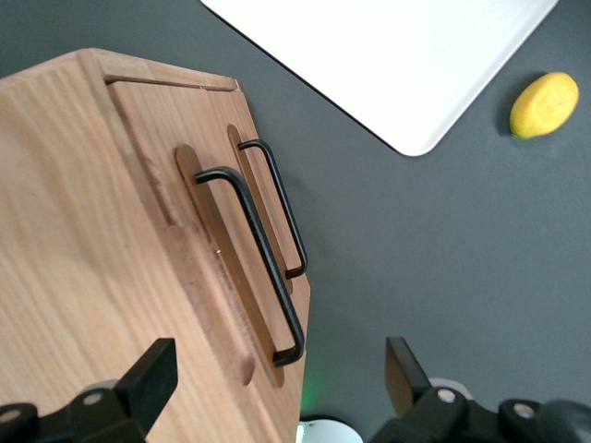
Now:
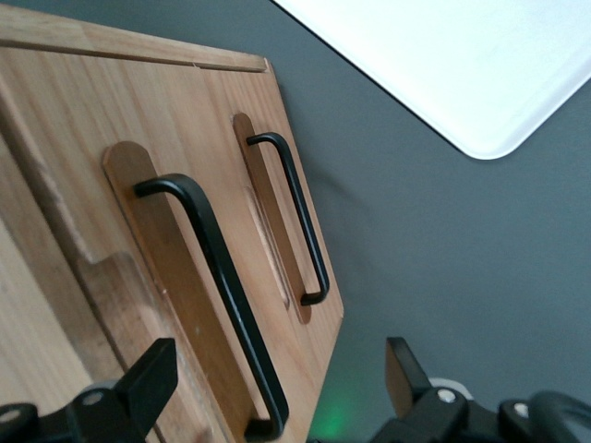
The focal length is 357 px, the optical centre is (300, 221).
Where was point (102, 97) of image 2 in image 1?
[166, 113]
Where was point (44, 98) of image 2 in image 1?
[144, 114]
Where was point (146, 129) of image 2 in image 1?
[189, 136]
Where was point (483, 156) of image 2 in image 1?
[411, 153]
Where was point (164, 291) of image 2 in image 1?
[218, 251]
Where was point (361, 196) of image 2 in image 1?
[320, 190]
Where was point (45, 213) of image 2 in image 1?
[154, 192]
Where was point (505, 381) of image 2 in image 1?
[441, 330]
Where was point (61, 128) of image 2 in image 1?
[154, 135]
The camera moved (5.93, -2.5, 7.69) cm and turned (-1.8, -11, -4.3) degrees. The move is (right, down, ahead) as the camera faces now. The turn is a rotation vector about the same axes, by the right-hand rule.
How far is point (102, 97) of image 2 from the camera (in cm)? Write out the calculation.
In image 1: (166, 113)
Lens distortion: small
With the camera's turn undone = (166, 113) rotated by (1.8, 11, 4.3) degrees = (247, 99)
Disparity in x = 247 − 102 = 145 px
Pixels from centre = 247 − 300 = -53 px
Depth = (focal length × move right − pixels from centre × move ahead) ÷ disparity = (357 × 5.93 − (-53) × 7.69) ÷ 145 = (2117.01 − (-407.57)) ÷ 145 = 2524.58 ÷ 145 = 17.4 cm
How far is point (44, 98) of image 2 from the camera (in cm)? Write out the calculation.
In image 1: (144, 114)
Lens distortion: small
With the camera's turn undone = (144, 114) rotated by (1.8, 11, 4.3) degrees = (227, 100)
Disparity in x = 227 − 44 = 183 px
Pixels from centre = 227 − 300 = -73 px
Depth = (focal length × move right − pixels from centre × move ahead) ÷ disparity = (357 × 5.93 − (-73) × 7.69) ÷ 183 = (2117.01 − (-561.37)) ÷ 183 = 2678.38 ÷ 183 = 14.6 cm
